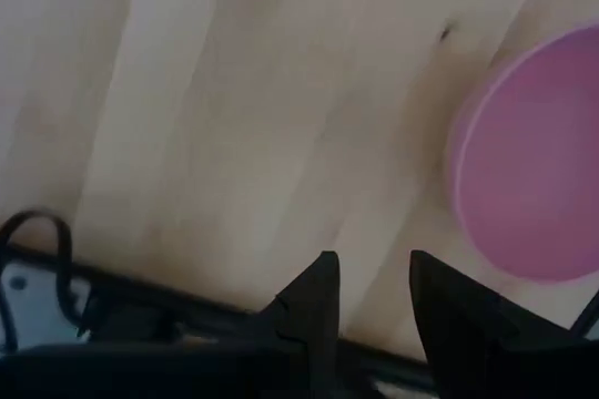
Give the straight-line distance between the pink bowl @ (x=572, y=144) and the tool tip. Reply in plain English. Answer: From the fingertips, the distance to the pink bowl comes to 21.5cm.
